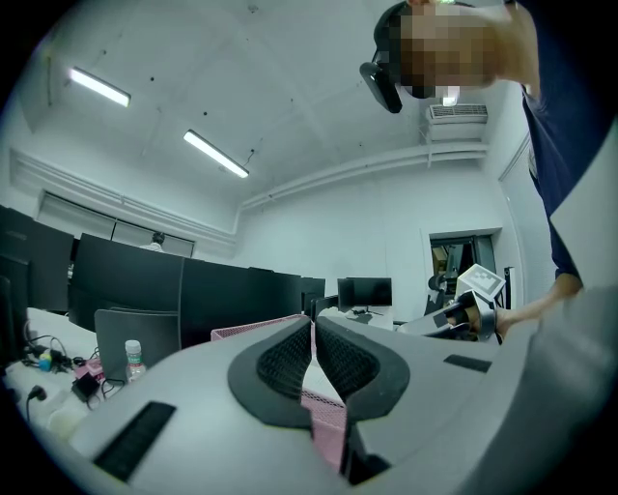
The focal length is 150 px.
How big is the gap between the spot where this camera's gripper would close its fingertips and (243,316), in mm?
380

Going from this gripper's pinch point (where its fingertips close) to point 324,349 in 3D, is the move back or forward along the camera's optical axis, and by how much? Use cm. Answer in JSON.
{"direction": "back", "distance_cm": 1.9}

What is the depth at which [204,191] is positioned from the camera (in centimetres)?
233.9

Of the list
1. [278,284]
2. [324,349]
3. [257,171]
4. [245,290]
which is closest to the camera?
[324,349]

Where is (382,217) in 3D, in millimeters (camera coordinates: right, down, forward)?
(1013, -423, 1886)

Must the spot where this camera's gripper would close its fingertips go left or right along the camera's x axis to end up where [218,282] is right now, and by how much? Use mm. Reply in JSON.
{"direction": "left", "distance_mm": 248}

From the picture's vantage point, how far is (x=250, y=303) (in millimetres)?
422

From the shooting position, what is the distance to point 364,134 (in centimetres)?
178.6

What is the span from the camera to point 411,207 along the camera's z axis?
170.2 cm

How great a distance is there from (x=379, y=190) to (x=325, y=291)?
1.70 meters

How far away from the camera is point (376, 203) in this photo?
1.98 m

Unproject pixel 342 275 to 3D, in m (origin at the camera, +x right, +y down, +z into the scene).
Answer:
(0.452, 0.389, 1.997)

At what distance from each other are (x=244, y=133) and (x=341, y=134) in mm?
1459

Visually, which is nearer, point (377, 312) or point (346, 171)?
point (377, 312)

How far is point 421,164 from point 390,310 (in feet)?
7.00

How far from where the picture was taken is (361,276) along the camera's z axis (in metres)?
1.86

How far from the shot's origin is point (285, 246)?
2.59 m

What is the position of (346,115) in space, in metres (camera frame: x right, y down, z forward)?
(0.482, -1.765, 1.526)

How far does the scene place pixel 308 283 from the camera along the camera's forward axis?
51.83 inches

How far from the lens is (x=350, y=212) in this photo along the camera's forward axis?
215.3 cm

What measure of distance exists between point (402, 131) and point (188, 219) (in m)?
3.65

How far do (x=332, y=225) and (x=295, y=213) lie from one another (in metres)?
0.79

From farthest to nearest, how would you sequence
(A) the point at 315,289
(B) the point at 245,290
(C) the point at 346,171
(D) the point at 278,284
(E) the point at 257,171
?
(E) the point at 257,171 > (C) the point at 346,171 > (A) the point at 315,289 > (D) the point at 278,284 > (B) the point at 245,290

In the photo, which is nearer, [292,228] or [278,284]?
[278,284]

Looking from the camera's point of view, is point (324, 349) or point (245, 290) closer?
point (324, 349)

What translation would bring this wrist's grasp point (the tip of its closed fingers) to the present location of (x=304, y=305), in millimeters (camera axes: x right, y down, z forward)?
(-54, 435, 1075)

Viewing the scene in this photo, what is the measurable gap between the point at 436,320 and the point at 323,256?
205.6 cm
